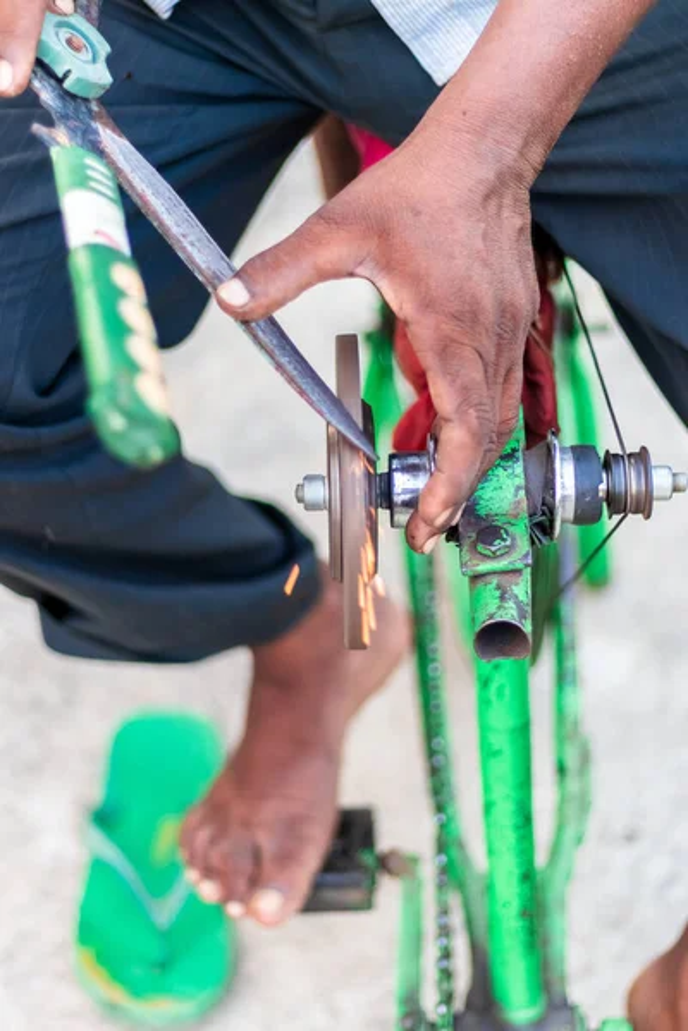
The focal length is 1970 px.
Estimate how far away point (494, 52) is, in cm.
97.5
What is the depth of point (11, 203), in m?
1.172
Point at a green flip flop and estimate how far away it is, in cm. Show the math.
Pixel: (148, 882)
Edge pixels: (152, 1023), (155, 713)
Size in the image = sqrt((155 - 152)^2 + (1023 - 713)^2) = 310 px
True size ≈ 23.0 cm
Depth = focal length * true size / size in the image = 1970 * 23.0 / 310 = 146.2 cm
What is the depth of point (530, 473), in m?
1.003
